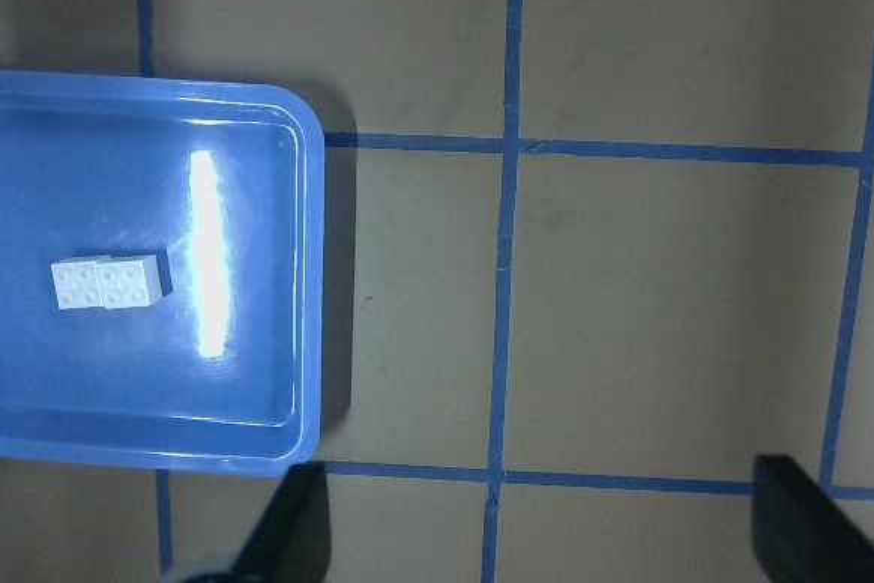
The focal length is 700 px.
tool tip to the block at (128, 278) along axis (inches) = 12
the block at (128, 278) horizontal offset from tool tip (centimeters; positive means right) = -25
